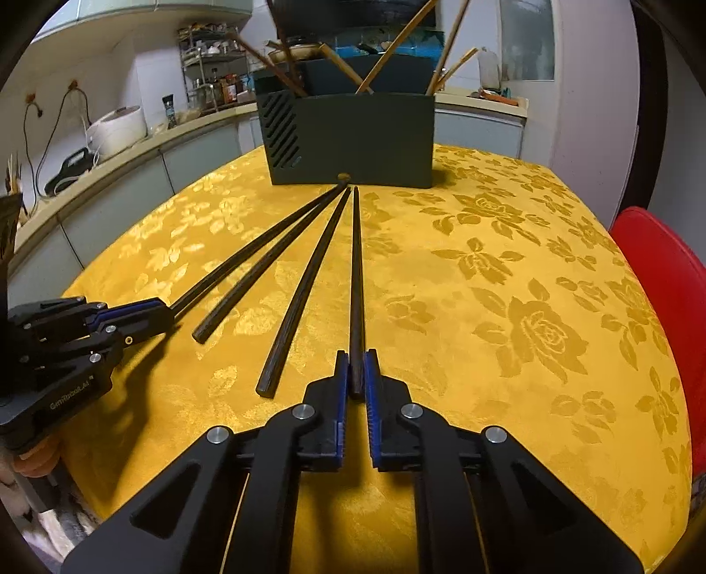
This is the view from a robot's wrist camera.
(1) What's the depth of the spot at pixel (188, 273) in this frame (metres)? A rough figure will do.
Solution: 0.20 metres
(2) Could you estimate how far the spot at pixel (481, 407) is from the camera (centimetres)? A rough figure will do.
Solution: 11 centimetres
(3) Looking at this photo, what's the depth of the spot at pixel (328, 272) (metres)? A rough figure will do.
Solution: 0.19 metres
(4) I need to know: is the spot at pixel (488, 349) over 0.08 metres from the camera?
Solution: yep
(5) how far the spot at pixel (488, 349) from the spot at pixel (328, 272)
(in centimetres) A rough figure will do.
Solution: 12 centimetres
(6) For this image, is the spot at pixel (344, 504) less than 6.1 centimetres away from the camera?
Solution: nope
